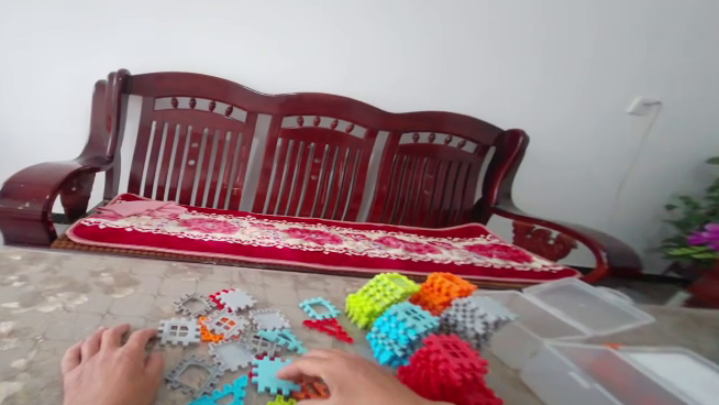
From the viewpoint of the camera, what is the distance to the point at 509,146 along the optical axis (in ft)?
5.570

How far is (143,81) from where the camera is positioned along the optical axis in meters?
1.055

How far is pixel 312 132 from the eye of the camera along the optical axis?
139.9 centimetres

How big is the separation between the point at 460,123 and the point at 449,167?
248mm

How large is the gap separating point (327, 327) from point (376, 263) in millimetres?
553

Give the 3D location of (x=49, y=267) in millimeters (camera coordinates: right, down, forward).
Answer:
(-485, 140, 436)

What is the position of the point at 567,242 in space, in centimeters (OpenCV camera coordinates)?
(68.0, 18.7, 148.3)

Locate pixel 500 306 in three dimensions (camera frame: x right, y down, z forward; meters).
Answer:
(0.175, 0.184, 0.541)

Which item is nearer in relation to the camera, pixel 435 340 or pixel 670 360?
pixel 435 340

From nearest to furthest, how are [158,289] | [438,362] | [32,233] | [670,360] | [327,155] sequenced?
[438,362]
[158,289]
[670,360]
[32,233]
[327,155]

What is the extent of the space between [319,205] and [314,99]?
557mm

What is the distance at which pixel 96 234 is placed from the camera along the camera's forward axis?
2.479 feet

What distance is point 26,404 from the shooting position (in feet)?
0.824

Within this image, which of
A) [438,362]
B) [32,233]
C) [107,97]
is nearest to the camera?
[438,362]

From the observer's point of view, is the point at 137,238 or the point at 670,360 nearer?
the point at 670,360

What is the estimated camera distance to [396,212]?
1628mm

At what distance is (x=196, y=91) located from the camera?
3.774 ft

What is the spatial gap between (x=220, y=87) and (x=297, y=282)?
1030 mm

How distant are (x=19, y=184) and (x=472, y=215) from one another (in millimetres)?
1700

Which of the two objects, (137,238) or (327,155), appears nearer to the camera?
(137,238)

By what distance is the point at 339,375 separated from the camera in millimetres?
331

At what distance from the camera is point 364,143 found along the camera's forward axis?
58.94 inches

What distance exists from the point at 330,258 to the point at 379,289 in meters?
0.473
